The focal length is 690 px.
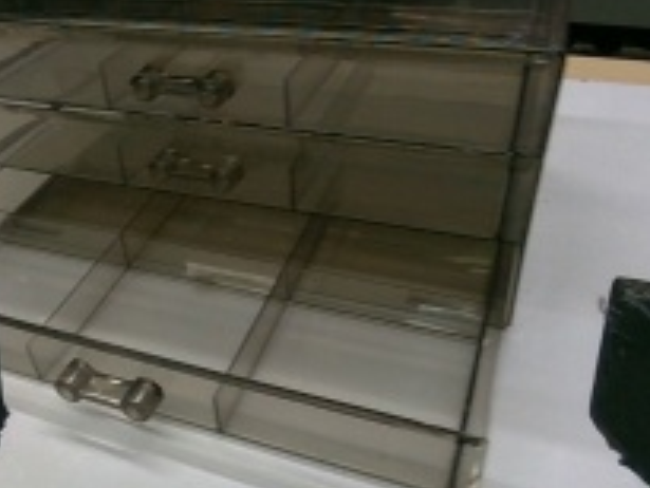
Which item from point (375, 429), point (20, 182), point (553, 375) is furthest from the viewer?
point (20, 182)

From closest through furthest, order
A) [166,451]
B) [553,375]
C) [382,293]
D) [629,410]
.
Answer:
[629,410] < [166,451] < [553,375] < [382,293]

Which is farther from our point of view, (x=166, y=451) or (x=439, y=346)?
(x=439, y=346)

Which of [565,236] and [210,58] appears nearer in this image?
[210,58]

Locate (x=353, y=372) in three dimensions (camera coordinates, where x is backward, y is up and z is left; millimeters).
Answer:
(-239, -44, -9)

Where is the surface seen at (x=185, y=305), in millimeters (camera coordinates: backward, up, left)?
(-269, -25, 56)

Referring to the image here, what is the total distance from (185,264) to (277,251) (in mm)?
40

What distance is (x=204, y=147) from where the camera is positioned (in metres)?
0.248

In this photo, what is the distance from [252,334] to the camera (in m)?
0.242

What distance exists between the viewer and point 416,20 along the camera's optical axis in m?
0.331

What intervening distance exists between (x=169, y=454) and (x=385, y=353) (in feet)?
0.270

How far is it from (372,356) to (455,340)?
30 mm

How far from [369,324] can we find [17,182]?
0.581ft

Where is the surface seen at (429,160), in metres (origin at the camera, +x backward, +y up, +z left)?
(-0.227, 0.027, -0.032)

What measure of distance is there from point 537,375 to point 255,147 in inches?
4.89

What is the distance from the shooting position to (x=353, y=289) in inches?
10.71

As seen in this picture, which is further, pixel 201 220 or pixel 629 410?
pixel 201 220

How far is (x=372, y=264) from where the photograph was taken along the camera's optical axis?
11.19 inches

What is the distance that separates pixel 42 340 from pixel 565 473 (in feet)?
0.551

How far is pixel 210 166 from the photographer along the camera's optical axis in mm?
251

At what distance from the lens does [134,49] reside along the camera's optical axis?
0.235m

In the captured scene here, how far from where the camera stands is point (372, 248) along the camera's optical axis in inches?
11.48

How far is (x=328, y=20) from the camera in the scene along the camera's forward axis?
34.1 cm
